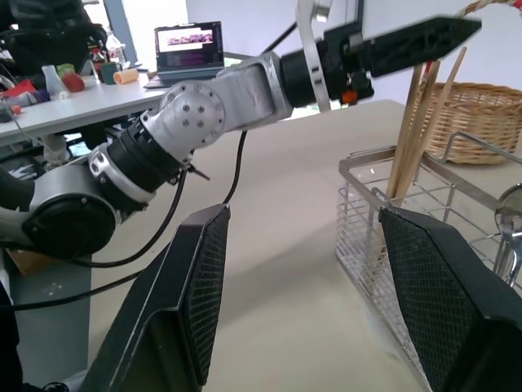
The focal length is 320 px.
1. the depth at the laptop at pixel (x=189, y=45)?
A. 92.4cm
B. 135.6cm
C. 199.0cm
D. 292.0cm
B
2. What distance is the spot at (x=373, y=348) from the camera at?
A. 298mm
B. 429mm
A
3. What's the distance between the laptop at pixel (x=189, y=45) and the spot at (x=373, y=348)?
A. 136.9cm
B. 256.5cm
A
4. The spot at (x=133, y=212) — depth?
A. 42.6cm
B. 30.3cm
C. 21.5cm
B
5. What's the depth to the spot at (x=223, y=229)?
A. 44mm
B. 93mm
B
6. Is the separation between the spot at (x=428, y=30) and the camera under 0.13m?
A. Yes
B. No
B
